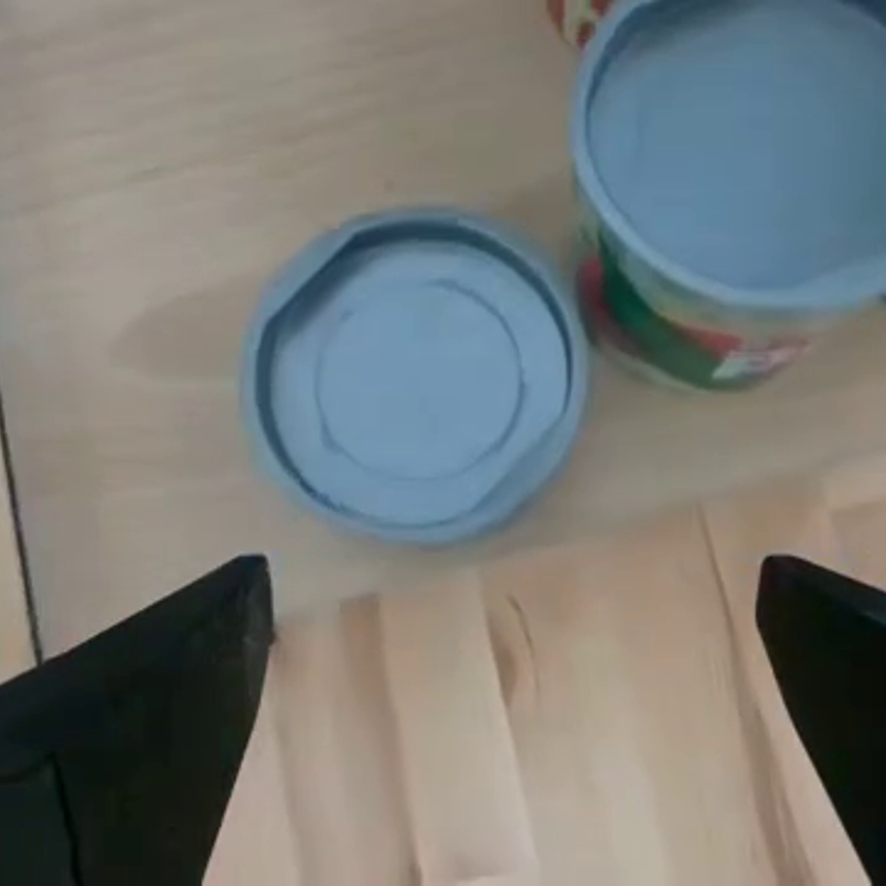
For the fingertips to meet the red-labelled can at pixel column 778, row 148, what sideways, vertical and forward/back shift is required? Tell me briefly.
It needs 4.2 cm to the right, 5.6 cm up and 4.1 cm forward.

